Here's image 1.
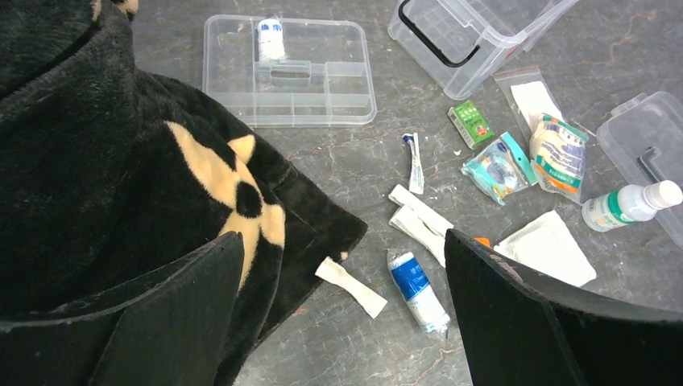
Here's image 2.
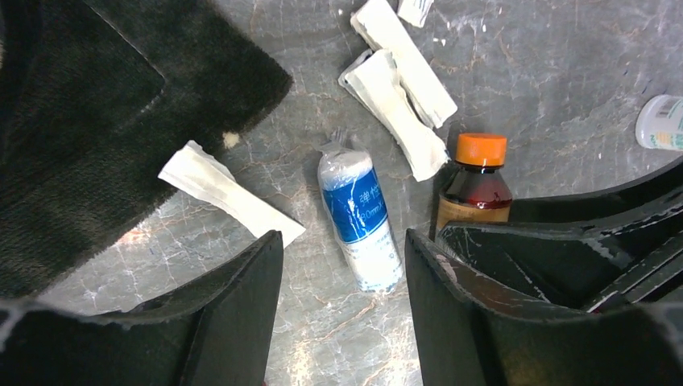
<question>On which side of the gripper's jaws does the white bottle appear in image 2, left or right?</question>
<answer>right</answer>
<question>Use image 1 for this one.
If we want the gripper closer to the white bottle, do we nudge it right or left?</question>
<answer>right</answer>
